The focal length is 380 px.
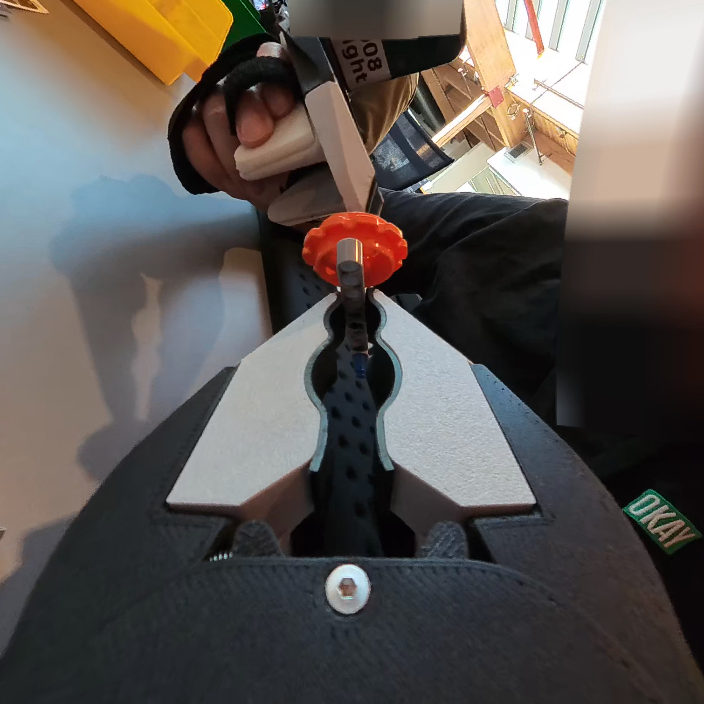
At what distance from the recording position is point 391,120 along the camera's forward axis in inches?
36.07

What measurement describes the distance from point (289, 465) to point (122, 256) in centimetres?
19.7

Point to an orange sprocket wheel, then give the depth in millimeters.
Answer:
(385,250), 136 millimeters

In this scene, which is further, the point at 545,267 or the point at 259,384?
the point at 545,267

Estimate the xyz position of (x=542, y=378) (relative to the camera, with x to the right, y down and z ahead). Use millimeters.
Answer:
(166, 21, 322)

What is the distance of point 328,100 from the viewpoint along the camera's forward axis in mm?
151

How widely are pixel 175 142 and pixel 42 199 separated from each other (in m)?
0.073

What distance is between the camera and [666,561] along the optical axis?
0.246 m

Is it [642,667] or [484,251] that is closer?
[642,667]

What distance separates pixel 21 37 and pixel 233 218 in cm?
17.6

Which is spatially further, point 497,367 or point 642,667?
point 497,367

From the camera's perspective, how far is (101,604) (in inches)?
2.20

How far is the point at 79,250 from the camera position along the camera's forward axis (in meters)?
0.190

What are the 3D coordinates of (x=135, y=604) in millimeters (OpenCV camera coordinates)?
(-28, 32, 52)

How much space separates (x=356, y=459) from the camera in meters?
0.253

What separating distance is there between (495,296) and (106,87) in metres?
0.382

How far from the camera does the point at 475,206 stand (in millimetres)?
420

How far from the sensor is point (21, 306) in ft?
0.503
